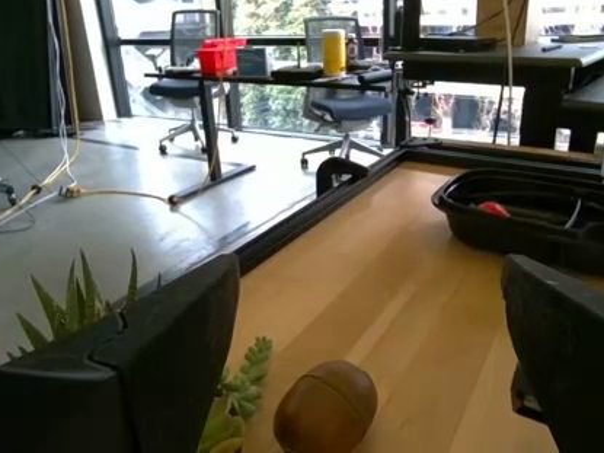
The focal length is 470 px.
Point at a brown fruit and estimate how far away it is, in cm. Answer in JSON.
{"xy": [326, 407], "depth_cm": 25.8}
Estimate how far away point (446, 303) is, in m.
0.417
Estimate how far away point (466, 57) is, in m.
1.049
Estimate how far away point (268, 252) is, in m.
0.509
